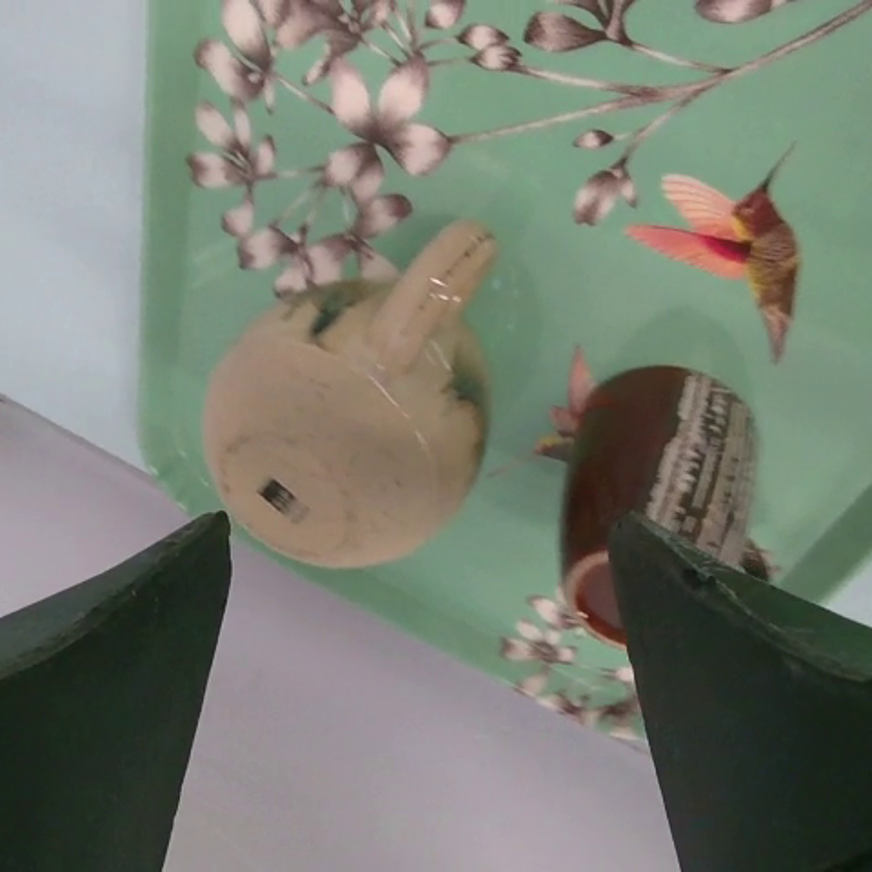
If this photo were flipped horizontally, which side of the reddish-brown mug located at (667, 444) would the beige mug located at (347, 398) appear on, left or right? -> right
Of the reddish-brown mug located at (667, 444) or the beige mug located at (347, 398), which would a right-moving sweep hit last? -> the reddish-brown mug
